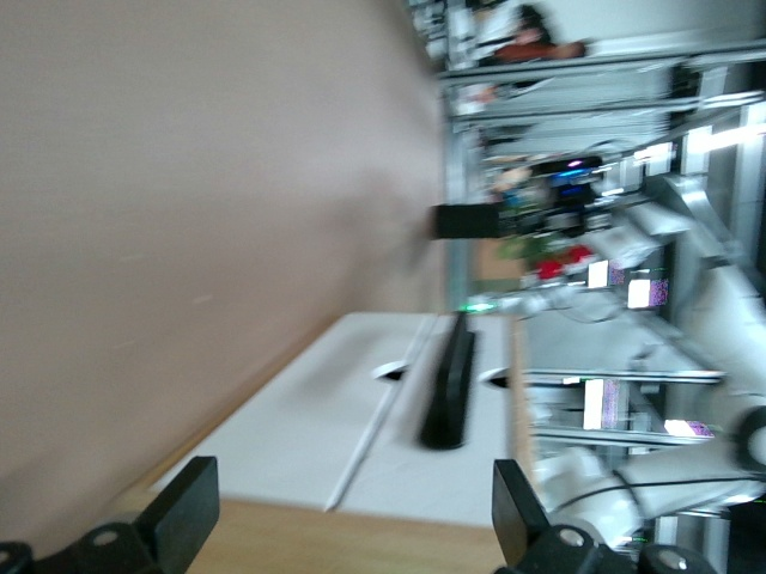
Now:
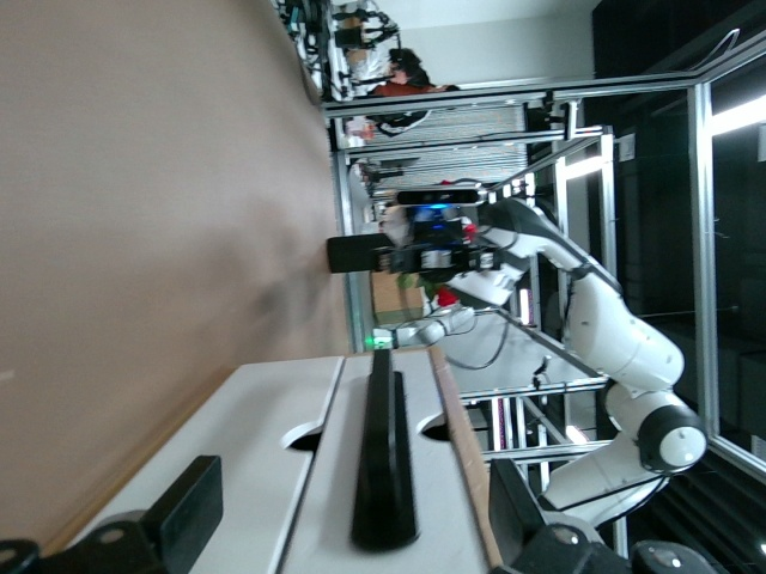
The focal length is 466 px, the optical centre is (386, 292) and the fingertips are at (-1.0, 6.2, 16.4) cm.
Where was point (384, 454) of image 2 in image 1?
[443, 387]
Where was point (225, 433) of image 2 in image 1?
[332, 361]
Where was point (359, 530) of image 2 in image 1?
[423, 434]
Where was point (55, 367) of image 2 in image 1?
[231, 296]
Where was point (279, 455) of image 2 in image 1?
[370, 381]
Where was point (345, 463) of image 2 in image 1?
[421, 392]
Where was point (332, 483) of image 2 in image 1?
[410, 404]
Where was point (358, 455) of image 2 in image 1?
[432, 388]
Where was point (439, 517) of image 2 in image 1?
[485, 436]
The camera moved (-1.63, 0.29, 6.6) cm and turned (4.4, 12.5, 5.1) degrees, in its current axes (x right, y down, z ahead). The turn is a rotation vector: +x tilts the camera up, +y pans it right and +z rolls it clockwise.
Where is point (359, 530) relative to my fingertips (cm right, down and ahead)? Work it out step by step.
Same point in image 1: (423, 434)
Lens distortion: small
With the camera's turn undone = (423, 434) rotated by (-4.4, -12.5, -5.1) degrees = (335, 475)
Disparity in y = 475 - 530 = -55 px
Pixels from centre = 475 - 292 = 183 px
Depth = (focal length × move down - pixels from centre × move ahead) / disparity = (466 × 0.29 - 183 × 6.6) / (-55) = (135.14 - 1207.8) / (-55) = -1072.66 / (-55) = 19.5 cm
Right of the camera = (x - centre x) × depth / focal length = (359 - 386) × 19.5 / 466 = -1.1 cm
Down from the camera = (y - centre y) × depth / focal length = (530 - 292) × 19.5 / 466 = 10.0 cm
From the fingertips = (right, down, depth) - fingertips = (-1.1, 10.0, 19.5) - (-1.0, 6.2, 16.4) = (-0.1, 3.8, 3.1) cm
Would the fingertips close on that exact spot? no
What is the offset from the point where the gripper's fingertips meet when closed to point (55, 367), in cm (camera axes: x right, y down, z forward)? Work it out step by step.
Same point in image 1: (231, 296)
Lens distortion: too large to triangulate
Depth by eye ≈ 22.2 cm
Right of the camera ≈ -16.0 cm
Down from the camera ≈ 3.7 cm
From the fingertips = (right, down, depth) - fingertips = (-16.0, 3.7, 22.2) - (-1.0, 6.2, 16.4) = (-15.0, -2.5, 5.8) cm
Would the fingertips close on that exact spot? no
